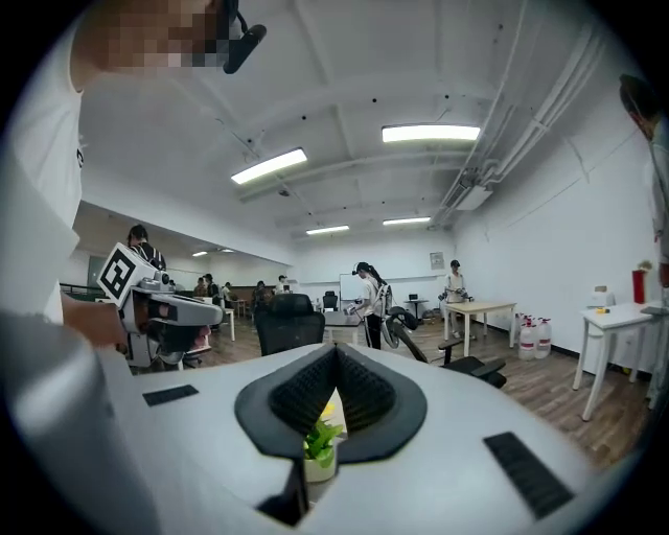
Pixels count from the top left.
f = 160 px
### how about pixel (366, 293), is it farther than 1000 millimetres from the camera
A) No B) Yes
B

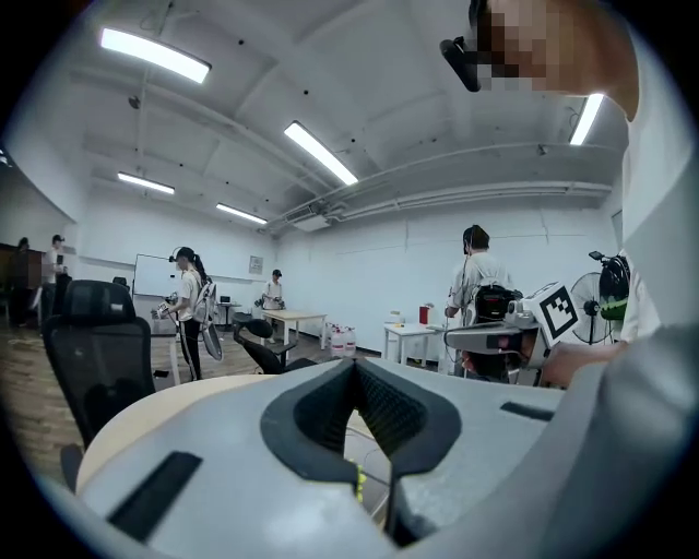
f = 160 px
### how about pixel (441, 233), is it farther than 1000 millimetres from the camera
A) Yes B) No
A

